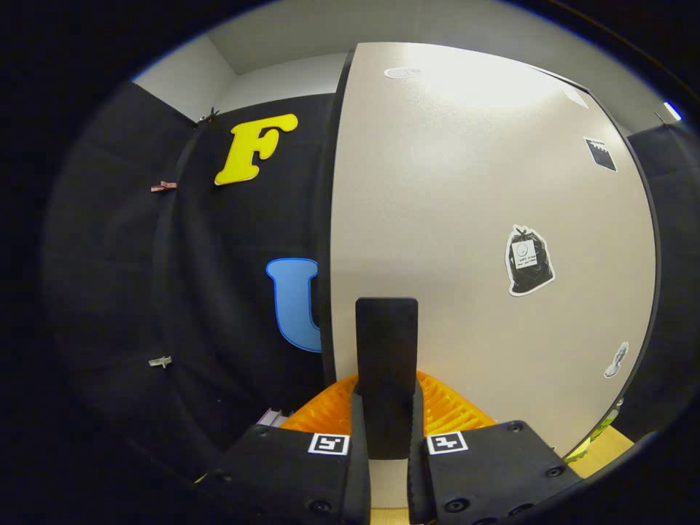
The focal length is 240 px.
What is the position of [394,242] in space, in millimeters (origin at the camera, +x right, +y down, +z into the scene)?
(30, -16, 162)

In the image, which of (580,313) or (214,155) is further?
(214,155)

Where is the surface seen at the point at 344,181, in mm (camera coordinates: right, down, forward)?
(-6, -69, 170)

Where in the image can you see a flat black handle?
(386,343)

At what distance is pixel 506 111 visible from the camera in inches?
5.71

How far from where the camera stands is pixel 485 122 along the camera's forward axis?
14.9 cm

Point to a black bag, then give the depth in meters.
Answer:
(529, 260), 0.141 meters

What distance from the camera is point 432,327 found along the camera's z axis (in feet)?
0.503

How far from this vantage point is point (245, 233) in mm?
670

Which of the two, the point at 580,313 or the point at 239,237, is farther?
the point at 239,237

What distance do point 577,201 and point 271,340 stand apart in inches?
28.71

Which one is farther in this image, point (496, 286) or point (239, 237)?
point (239, 237)

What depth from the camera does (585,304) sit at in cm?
12.7

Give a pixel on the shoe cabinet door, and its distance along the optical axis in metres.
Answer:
(486, 219), 0.150 metres

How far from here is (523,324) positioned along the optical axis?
140 mm

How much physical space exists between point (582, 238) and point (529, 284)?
7.6 cm

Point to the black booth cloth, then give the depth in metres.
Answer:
[231,292], 0.650 metres

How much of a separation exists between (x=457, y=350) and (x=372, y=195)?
143 millimetres

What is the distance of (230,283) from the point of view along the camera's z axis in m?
0.654

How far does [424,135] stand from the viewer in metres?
0.160

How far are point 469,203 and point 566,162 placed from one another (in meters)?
0.126
